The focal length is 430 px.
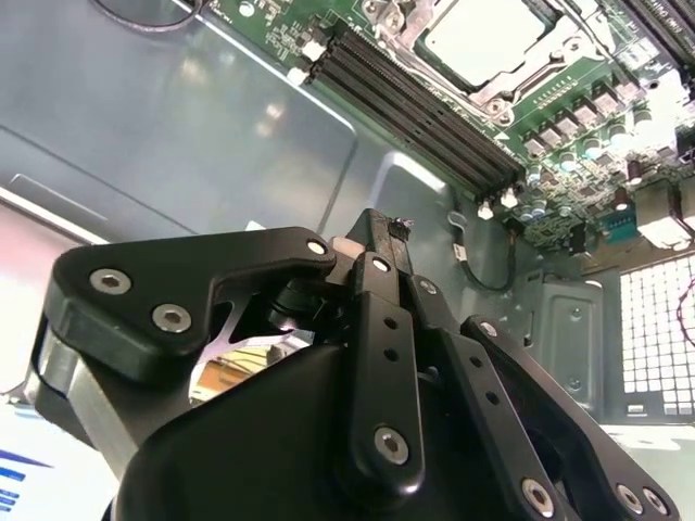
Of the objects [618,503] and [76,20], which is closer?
[618,503]

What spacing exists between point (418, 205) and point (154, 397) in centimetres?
23.1

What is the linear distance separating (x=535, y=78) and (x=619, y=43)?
0.117 feet

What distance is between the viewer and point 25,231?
11.46 inches

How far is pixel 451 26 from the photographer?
0.199 meters

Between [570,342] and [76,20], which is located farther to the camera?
[570,342]

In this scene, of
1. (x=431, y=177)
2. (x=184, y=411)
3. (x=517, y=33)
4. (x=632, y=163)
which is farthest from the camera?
(x=431, y=177)

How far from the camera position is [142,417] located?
0.067m

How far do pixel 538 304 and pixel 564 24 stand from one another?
159 millimetres

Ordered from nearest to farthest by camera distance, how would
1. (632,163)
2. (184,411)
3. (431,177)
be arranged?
1. (184,411)
2. (632,163)
3. (431,177)

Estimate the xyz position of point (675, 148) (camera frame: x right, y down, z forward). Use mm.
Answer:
(173, -58, 223)

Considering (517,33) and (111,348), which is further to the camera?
(517,33)

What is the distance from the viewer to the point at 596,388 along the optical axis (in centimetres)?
23.3

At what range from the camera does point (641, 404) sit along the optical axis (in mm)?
216

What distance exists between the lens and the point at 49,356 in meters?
0.075

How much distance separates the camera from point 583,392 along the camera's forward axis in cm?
23.1

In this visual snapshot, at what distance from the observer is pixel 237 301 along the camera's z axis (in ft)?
0.322

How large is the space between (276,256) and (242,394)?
3.8cm

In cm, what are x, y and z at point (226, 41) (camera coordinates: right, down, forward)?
(-6.7, -12.2, 23.9)

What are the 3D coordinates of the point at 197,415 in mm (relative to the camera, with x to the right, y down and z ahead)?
(-23, 24, 65)

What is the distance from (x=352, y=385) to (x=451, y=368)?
2.7 cm

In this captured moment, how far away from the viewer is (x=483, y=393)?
0.084m

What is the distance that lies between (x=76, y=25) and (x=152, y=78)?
0.126 ft
